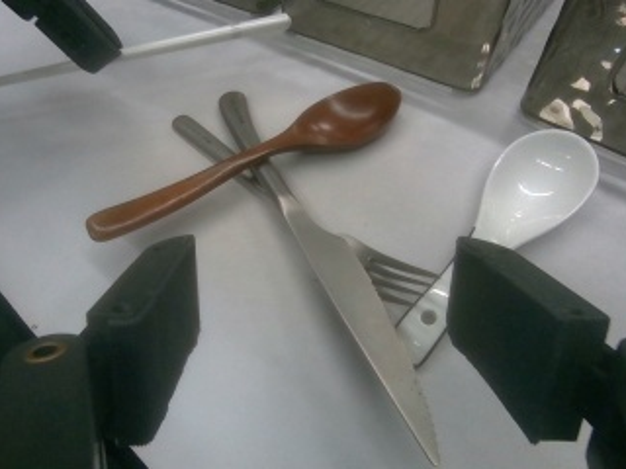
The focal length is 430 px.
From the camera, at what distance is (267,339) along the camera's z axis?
0.18 meters

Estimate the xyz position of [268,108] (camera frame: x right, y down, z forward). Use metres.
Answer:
(-0.028, -0.080, 0.267)

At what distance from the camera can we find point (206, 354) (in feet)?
0.60

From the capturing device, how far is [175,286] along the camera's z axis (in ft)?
0.27

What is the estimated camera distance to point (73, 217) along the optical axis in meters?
0.23

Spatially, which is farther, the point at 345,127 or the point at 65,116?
the point at 65,116

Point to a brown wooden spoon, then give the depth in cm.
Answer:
(263, 151), 22.1 cm

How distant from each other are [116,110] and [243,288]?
16.7 cm

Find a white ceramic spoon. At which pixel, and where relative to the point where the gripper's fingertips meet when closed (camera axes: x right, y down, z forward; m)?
(535, 184), offset (0.103, -0.030, 0.095)

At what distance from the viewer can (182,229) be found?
22.0cm

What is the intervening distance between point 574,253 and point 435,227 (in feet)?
0.20

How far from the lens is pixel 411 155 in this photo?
9.38 inches

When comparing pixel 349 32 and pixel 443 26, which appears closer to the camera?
pixel 443 26

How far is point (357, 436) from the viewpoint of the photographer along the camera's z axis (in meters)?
0.16

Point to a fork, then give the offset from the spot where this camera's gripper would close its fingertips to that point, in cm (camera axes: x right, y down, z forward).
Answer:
(390,268), offset (3.4, 0.9, 8.5)

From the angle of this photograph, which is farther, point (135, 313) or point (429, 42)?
point (429, 42)

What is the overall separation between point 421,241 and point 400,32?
0.436 ft

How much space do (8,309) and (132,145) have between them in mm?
116

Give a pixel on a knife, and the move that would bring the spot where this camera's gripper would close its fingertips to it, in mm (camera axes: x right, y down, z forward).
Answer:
(341, 284), offset (10, 14, 65)

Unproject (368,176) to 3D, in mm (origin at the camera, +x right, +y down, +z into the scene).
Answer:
(29, -31, 232)

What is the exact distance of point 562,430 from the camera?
0.07 meters
